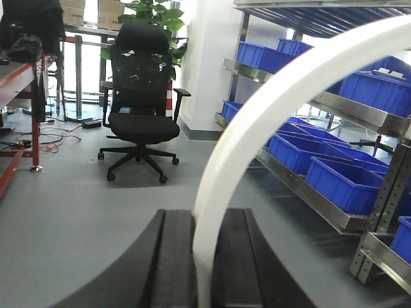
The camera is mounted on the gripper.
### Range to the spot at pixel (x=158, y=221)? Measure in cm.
9.7 centimeters

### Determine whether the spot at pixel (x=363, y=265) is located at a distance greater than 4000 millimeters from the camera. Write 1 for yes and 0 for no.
0

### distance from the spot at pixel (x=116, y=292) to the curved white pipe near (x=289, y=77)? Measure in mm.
63 millimeters

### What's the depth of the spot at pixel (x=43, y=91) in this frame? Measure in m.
2.109 meters

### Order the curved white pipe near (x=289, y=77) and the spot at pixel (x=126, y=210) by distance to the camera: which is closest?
The curved white pipe near (x=289, y=77)

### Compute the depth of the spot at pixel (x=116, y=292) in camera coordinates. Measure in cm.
6.8 centimeters

